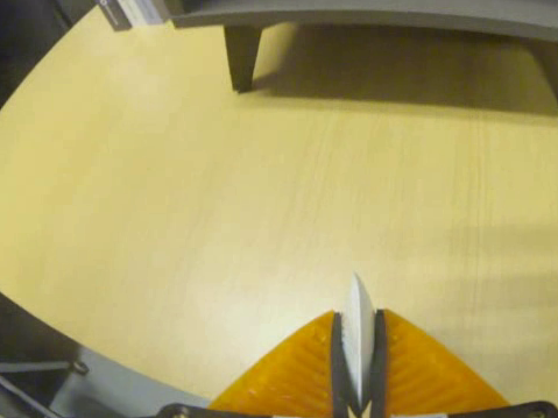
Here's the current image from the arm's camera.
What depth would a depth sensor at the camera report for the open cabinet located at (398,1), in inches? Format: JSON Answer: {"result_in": 8}
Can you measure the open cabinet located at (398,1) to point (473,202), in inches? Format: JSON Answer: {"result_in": 7}
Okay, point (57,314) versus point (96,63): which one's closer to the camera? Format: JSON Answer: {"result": "point (57,314)"}
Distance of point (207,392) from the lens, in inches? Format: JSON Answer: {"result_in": 10}
